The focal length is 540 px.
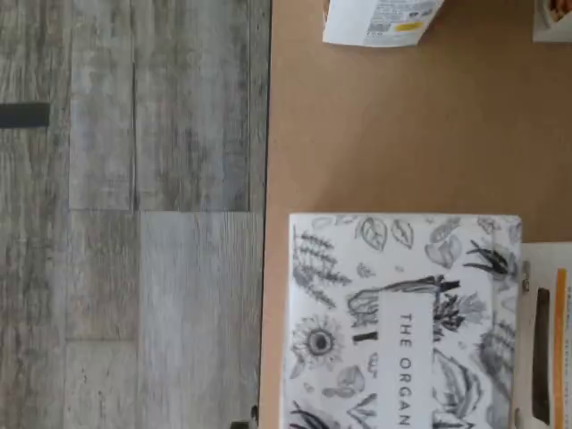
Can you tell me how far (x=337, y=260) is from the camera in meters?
0.15

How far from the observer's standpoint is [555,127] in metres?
0.33

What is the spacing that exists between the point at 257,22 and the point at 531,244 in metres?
0.25

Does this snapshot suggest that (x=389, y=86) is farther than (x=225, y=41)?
No

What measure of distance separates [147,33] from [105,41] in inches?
1.24

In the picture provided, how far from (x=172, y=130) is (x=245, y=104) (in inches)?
2.29

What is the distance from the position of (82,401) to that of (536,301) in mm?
320

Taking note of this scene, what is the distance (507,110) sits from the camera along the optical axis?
0.33 m

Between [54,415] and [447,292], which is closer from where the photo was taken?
[447,292]

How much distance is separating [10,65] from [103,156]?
99mm

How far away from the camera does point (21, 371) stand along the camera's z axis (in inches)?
15.85

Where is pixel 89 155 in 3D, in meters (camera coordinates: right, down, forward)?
(-0.153, -0.052, 0.406)

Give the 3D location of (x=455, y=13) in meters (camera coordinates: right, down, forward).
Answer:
(0.098, -0.128, 0.329)

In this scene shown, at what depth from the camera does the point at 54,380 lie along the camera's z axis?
40.2cm

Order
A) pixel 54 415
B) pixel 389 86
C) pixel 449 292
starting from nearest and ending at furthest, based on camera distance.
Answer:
pixel 449 292
pixel 389 86
pixel 54 415

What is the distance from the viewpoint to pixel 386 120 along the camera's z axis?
330mm

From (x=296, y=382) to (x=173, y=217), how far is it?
0.28m

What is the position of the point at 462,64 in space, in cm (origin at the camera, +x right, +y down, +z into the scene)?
(10.2, -9.7, 32.9)

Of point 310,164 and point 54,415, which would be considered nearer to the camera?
point 310,164

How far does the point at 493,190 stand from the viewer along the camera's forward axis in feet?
1.07

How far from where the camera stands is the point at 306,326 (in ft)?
0.48

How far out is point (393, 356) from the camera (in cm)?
14.3

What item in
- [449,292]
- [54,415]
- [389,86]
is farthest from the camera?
[54,415]
